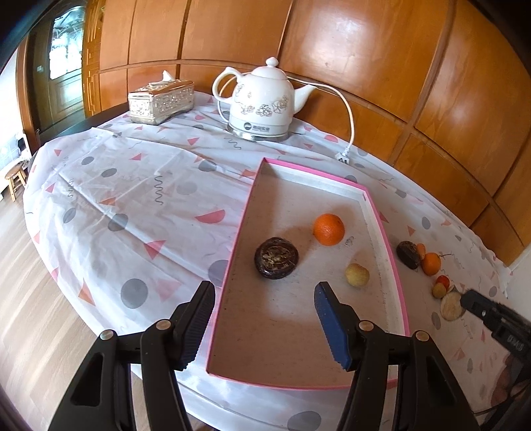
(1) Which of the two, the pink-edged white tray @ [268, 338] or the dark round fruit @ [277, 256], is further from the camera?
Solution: Farther: the dark round fruit
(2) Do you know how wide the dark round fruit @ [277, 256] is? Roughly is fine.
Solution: It's about 4 centimeters across.
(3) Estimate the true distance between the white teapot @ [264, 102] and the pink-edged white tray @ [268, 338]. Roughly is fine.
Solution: 41 centimeters or so.
